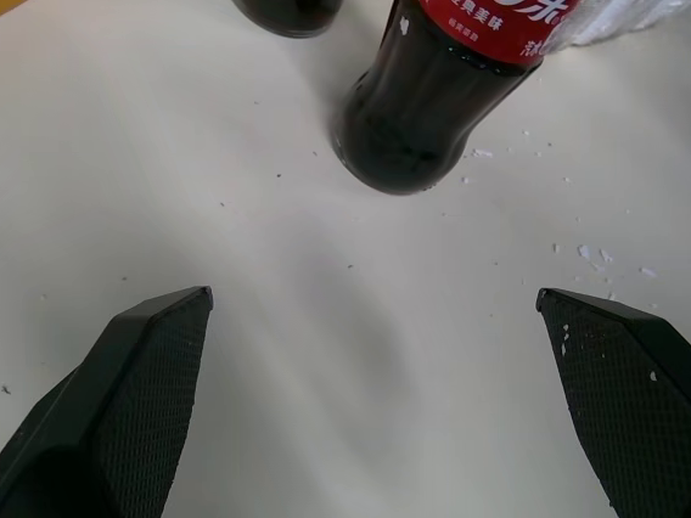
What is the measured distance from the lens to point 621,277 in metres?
0.240

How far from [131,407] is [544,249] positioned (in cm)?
20.7

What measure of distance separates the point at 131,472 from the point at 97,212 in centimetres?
12.1

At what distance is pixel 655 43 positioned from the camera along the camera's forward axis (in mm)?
381

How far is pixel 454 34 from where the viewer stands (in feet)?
0.477

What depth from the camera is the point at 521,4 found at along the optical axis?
13.5 cm

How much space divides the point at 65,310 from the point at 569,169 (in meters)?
0.248

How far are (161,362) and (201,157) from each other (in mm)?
128

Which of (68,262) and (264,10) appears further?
(264,10)

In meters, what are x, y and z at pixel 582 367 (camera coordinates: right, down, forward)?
(0.043, 0.020, 0.087)

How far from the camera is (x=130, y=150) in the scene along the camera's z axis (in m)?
0.177

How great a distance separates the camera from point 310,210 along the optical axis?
0.638 ft

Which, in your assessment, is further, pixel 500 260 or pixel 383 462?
pixel 500 260

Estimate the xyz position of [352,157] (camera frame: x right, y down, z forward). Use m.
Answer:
(0.003, -0.044, 0.208)

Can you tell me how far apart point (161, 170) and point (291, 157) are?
0.053 m

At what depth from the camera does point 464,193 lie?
0.229 m

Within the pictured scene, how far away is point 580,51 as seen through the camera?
335 millimetres

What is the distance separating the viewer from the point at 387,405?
0.168 metres

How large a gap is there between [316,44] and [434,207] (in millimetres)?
102

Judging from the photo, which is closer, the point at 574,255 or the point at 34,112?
the point at 34,112

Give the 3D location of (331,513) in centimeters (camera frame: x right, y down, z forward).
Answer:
(-0.4, 7.8, 14.5)
